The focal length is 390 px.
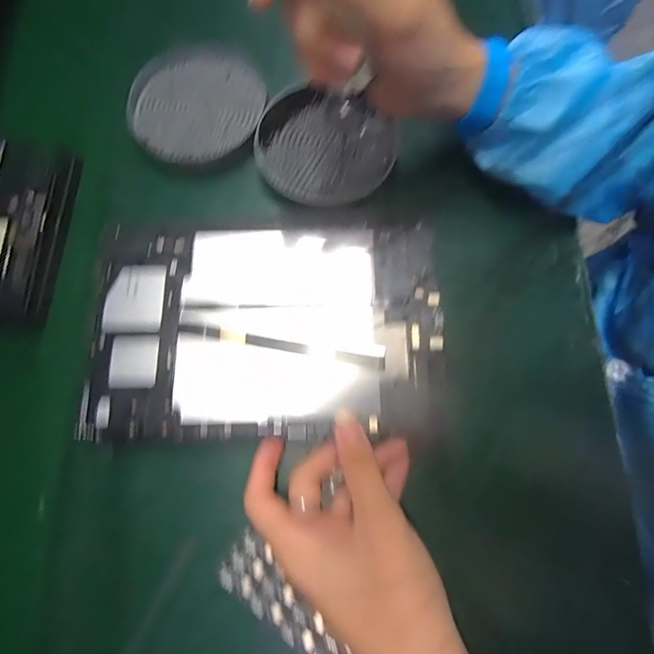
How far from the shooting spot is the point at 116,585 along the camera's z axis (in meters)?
0.39

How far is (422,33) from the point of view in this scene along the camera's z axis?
203 millimetres

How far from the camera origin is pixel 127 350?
26.8cm

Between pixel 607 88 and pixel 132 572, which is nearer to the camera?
pixel 607 88

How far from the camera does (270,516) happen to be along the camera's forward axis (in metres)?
0.22

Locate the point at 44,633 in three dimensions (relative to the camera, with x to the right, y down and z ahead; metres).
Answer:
(-0.243, 0.263, 0.333)

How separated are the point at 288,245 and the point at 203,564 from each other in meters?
0.37

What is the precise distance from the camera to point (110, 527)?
429 mm

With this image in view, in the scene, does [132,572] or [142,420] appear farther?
[132,572]

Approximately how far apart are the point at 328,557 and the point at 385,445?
0.08 meters

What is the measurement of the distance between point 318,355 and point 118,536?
0.34 metres

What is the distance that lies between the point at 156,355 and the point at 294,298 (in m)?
0.10

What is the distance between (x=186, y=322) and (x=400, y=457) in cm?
17.2

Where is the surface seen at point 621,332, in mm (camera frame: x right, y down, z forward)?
(265, 5, 349)

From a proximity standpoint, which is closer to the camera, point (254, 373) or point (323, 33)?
point (323, 33)

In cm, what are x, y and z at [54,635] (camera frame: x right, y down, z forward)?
(-23.4, 26.5, 33.3)

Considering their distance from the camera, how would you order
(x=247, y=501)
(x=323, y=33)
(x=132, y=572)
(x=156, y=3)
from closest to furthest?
1. (x=323, y=33)
2. (x=247, y=501)
3. (x=132, y=572)
4. (x=156, y=3)

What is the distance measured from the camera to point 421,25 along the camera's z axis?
0.670 feet

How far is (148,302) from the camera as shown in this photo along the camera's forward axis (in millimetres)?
278

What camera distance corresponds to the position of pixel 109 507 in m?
0.45

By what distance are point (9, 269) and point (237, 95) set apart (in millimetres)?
236

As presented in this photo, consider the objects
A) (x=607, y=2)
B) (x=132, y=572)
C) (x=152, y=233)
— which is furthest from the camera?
(x=607, y=2)

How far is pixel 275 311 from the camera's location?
0.27 m
